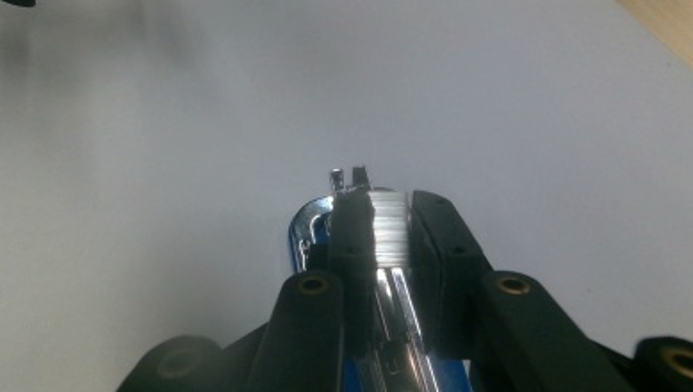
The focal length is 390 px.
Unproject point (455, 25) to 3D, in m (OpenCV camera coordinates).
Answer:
(0.074, -0.116, 0.263)

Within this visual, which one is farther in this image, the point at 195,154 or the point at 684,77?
the point at 684,77

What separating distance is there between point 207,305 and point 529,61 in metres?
0.23

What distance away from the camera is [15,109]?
0.23 metres

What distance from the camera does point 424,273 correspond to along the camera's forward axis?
8.2cm

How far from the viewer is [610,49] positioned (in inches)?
9.72

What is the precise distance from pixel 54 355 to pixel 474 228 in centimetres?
18.5

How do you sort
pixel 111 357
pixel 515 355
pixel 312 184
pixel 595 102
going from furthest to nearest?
pixel 595 102 → pixel 312 184 → pixel 111 357 → pixel 515 355

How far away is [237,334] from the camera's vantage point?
15.8 cm

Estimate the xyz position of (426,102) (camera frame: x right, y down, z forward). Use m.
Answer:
(0.047, -0.054, 0.225)

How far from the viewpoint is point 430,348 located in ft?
0.26

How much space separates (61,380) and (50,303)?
0.03m

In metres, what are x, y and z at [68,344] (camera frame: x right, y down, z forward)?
(-0.112, 0.060, 0.157)

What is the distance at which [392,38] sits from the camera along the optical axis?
0.26m

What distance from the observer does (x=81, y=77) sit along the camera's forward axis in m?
0.24

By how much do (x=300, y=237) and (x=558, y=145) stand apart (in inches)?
5.80

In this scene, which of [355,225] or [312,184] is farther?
[312,184]

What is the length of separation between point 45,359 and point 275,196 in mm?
113

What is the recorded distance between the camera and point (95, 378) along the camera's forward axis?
0.15 m

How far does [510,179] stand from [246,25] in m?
0.20

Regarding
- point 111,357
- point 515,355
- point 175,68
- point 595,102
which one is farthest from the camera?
point 175,68

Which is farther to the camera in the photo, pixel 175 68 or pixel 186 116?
pixel 175 68

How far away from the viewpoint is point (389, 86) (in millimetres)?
233
